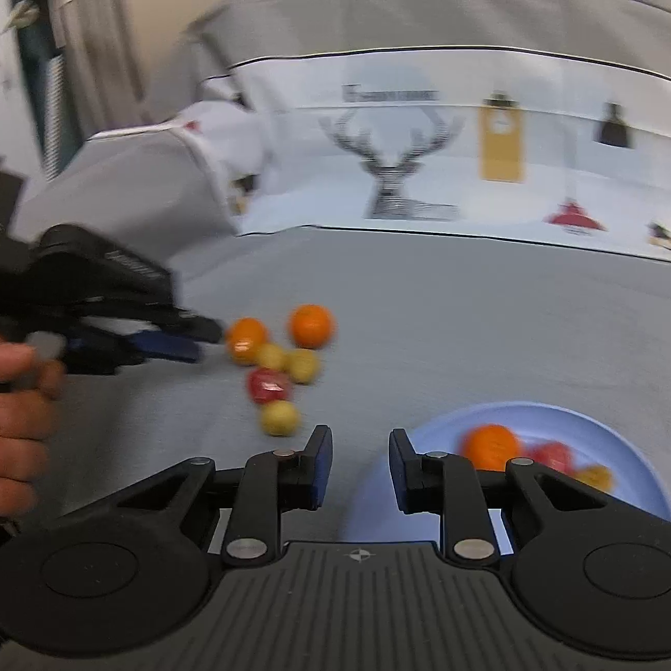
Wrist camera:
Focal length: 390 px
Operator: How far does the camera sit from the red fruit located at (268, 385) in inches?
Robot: 10.9
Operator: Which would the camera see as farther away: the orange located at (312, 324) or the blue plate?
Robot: orange
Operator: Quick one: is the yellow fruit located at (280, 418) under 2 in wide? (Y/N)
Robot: Y
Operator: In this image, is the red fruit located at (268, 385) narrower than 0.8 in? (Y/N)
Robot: N
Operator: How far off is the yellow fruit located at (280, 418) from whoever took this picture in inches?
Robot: 10.3
